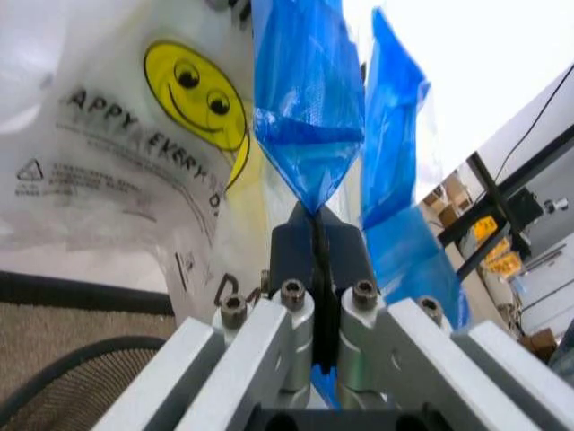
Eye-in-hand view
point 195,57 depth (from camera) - 26.4 cm
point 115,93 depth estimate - 25.8 cm
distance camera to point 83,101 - 24.9 cm
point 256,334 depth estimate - 7.2 cm
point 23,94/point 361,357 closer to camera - point 361,357
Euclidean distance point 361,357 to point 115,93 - 27.1 cm
